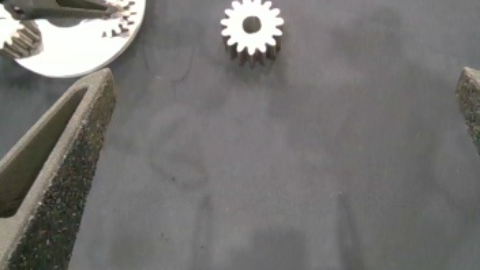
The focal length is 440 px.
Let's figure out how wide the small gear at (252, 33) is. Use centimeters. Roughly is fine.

I'd estimate 5 centimeters.

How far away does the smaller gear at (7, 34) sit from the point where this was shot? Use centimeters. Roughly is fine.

Depth: 36 centimeters.

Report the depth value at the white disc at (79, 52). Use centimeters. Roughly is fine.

That's 38 centimeters.

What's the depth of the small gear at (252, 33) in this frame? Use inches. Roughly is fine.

Approximately 14 inches.

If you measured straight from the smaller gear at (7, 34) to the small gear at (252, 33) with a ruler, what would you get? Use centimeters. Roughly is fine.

It's about 20 centimeters.

